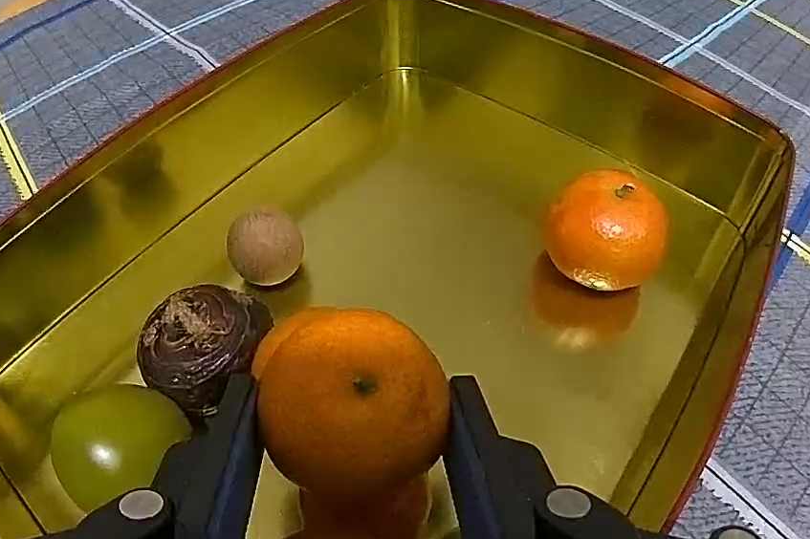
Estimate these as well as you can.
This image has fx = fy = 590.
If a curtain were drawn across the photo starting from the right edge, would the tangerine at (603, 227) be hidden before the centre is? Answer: Yes
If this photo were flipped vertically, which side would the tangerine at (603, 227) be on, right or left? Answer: Right
